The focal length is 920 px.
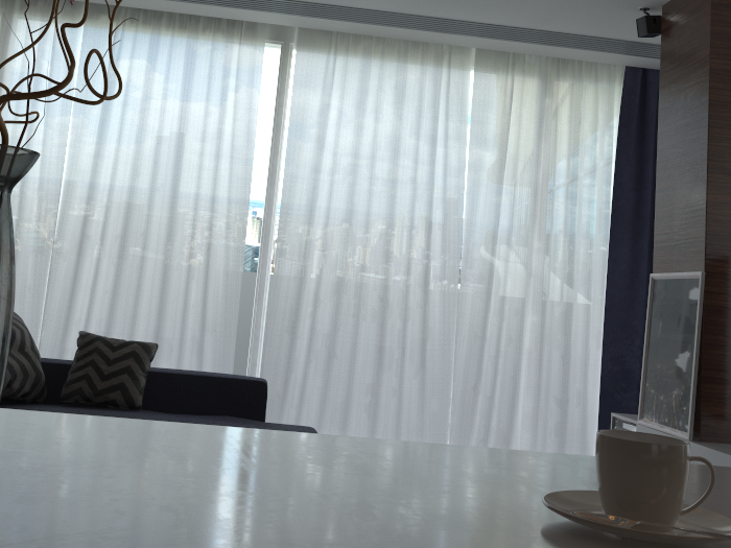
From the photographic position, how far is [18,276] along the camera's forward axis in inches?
208

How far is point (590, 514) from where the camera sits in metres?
0.90

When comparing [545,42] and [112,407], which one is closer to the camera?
[112,407]

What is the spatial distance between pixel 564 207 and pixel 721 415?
198 centimetres

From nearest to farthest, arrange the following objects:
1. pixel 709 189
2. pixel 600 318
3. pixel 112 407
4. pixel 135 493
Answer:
pixel 135 493
pixel 709 189
pixel 112 407
pixel 600 318

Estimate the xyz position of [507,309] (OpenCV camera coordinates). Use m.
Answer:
(0.85, 0.21, 5.68)

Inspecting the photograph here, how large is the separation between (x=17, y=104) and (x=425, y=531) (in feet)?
16.7

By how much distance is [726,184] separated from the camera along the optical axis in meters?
4.06

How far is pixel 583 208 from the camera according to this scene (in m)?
5.76

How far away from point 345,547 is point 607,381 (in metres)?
5.19

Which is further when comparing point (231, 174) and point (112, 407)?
point (231, 174)

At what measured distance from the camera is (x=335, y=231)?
5553 millimetres

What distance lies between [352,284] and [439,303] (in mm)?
530

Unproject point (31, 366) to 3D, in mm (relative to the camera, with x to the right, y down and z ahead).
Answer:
(-1609, 445, 4497)

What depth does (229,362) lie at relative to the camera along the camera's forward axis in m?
5.47

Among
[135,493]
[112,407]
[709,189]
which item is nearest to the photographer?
[135,493]

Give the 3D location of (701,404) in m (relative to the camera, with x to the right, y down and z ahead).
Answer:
(1.40, 0.53, 4.02)

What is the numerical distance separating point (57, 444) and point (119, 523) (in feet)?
1.13

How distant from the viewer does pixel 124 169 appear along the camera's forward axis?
214 inches

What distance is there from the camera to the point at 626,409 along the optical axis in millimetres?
5695

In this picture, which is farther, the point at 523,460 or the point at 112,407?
the point at 112,407

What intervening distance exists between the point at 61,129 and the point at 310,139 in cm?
148

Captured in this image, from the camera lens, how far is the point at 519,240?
5696 millimetres
